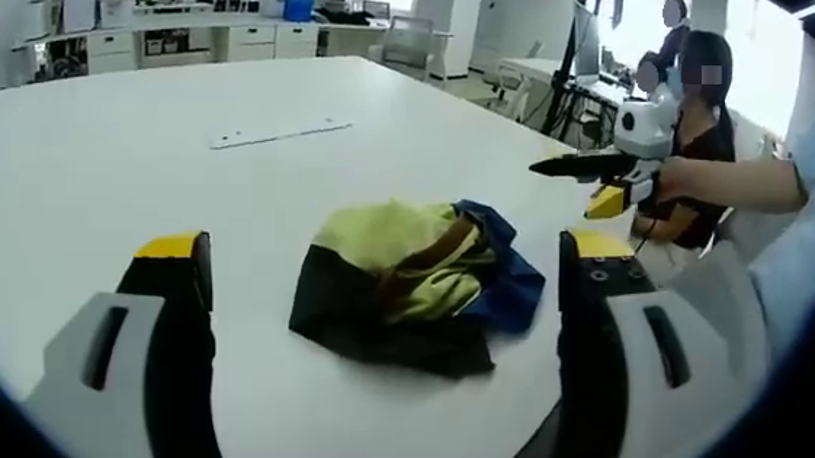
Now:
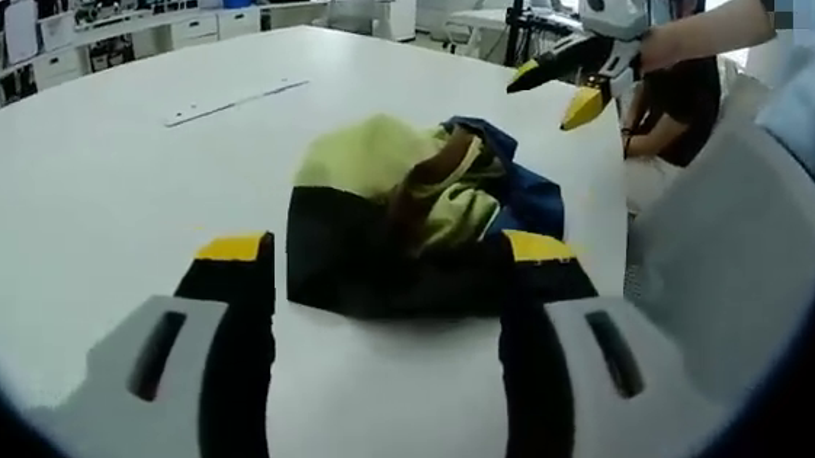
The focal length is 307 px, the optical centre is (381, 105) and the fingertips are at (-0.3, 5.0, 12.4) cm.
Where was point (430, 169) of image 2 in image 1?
[423, 257]
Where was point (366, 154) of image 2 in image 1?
[372, 234]
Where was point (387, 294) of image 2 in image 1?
[366, 343]
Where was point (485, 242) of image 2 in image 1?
[459, 318]
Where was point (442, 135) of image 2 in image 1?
[449, 216]
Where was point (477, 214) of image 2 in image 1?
[457, 295]
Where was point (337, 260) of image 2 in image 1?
[334, 309]
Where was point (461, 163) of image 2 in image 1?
[452, 253]
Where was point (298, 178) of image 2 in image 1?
[316, 238]
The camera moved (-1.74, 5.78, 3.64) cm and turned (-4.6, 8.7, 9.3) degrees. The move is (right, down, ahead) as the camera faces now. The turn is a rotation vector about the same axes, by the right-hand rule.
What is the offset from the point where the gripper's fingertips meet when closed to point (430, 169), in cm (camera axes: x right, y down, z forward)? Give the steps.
In image 1: (423, 257)
Lens distortion: too large to triangulate
Depth ≈ 20.9 cm
Right of the camera = (x - centre x) · depth / focal length = (430 - 381) · 20.9 / 307 = 3.3 cm
Down from the camera = (y - centre y) · depth / focal length = (169 - 105) · 20.9 / 307 = 4.4 cm
From the fingertips = (right, down, depth) - fingertips = (3.3, 4.4, 20.9) - (-0.3, 5.0, 12.4) = (3.6, -0.6, 8.5) cm
Would the fingertips close on that exact spot? no
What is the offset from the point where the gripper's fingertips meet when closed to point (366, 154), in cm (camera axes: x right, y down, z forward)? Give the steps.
In image 1: (372, 234)
Lens distortion: too large to triangulate
Depth ≈ 21.1 cm
Right of the camera = (x - centre x) · depth / focal length = (366 - 381) · 21.1 / 307 = -1.0 cm
Down from the camera = (y - centre y) · depth / focal length = (154 - 105) · 21.1 / 307 = 3.4 cm
From the fingertips = (right, down, depth) - fingertips = (-1.0, 3.4, 21.1) - (-0.3, 5.0, 12.4) = (-0.7, -1.6, 8.7) cm
Would the fingertips close on that exact spot? no
